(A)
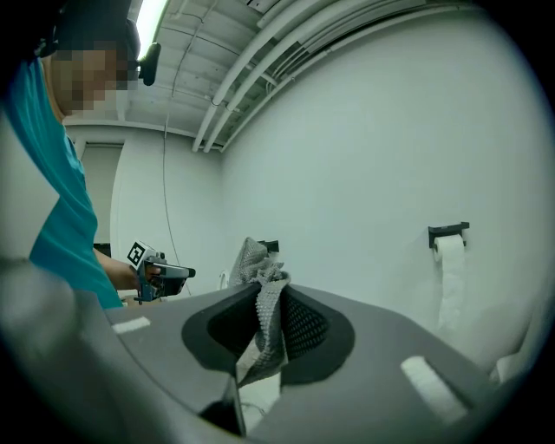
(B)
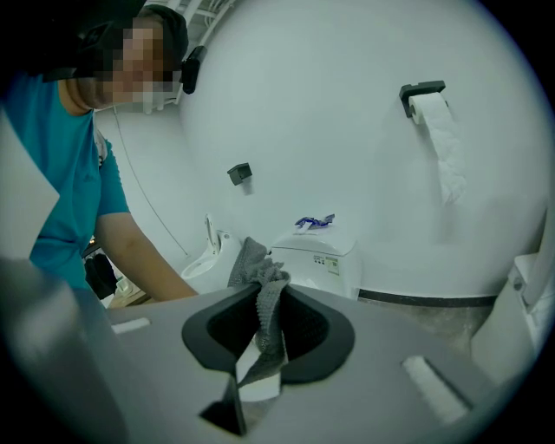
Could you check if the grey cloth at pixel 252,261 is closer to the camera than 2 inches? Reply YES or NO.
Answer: NO
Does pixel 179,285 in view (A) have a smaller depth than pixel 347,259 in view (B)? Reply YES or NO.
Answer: YES
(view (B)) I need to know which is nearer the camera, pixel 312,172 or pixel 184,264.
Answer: pixel 312,172
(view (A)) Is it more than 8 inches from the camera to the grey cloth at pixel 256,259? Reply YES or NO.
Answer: NO
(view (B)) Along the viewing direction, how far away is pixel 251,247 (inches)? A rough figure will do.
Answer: approx. 5 inches
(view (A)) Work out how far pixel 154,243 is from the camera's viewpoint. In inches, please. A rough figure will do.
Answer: approx. 51 inches
